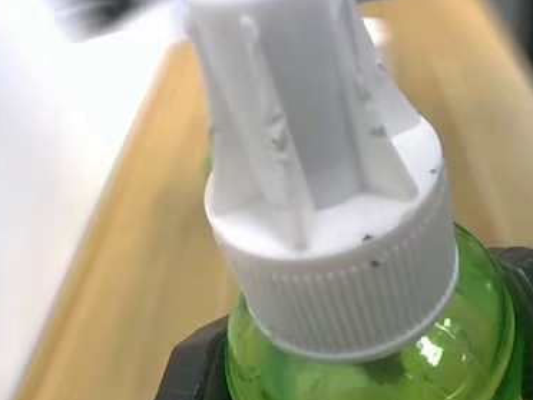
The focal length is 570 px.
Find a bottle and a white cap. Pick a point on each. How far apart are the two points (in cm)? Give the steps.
Bottle: at (373, 362), depth ~ 6.9 cm
White cap: at (327, 200), depth ~ 6.2 cm
Difference in the image plane ~ 2.0 cm
Depth difference = 6.9 - 6.2 = 0.7 cm
Straight-line distance = sqrt(difference in the image plane**2 + depth difference**2) = sqrt(2.0**2 + 0.7**2) = 2.1 cm
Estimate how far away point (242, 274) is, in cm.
6.6
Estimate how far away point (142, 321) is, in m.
0.26
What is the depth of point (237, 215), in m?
0.07
